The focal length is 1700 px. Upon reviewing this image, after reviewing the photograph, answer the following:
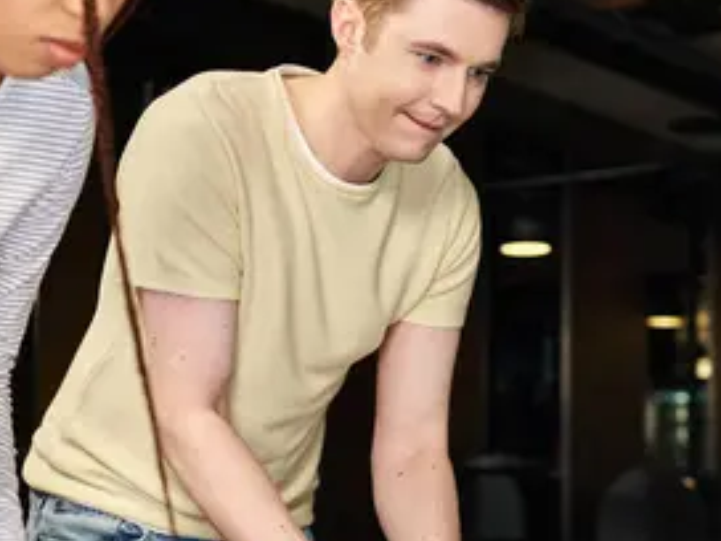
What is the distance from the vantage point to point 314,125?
2070mm

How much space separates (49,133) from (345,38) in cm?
55

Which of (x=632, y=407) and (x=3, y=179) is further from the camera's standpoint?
(x=632, y=407)

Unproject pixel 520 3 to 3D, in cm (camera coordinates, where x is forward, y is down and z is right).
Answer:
(210, -33, 20)

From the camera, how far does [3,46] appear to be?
5.20ft

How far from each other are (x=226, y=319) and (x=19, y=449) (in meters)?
0.34

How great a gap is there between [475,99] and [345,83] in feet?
0.54

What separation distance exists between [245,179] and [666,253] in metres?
3.22

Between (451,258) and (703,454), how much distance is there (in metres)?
3.07

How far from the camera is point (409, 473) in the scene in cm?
204

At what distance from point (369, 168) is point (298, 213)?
119 mm

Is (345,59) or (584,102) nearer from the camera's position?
(345,59)

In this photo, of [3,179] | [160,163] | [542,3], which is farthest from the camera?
[542,3]

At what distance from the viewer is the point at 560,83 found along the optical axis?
4.53m

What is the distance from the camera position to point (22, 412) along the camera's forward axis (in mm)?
2149

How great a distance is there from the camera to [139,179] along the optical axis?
6.47 feet

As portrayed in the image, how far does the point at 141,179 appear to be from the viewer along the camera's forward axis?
1.97 metres

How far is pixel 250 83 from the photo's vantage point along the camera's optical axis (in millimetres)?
2104

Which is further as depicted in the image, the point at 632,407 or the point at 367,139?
the point at 632,407

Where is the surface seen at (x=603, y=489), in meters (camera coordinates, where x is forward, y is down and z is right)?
(4.83, 0.62, 0.69)

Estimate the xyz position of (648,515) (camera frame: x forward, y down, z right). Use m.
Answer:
(4.85, 0.70, 0.82)

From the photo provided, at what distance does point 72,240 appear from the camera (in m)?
1.95

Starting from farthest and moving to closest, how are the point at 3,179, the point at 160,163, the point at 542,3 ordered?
1. the point at 542,3
2. the point at 160,163
3. the point at 3,179
